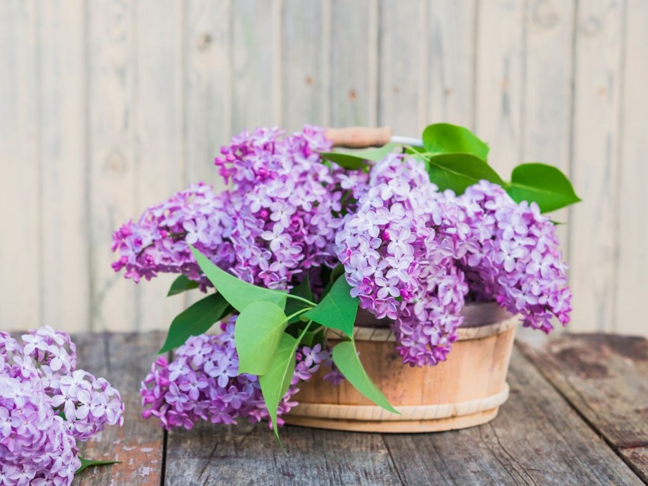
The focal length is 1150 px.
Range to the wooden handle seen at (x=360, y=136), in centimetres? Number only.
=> 103.1
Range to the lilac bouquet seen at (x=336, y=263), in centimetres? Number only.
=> 91.3
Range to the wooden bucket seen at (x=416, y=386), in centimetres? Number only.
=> 92.9
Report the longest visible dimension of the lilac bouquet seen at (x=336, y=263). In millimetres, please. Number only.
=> 355
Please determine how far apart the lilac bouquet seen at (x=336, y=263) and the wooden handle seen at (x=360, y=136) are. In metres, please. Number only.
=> 0.164
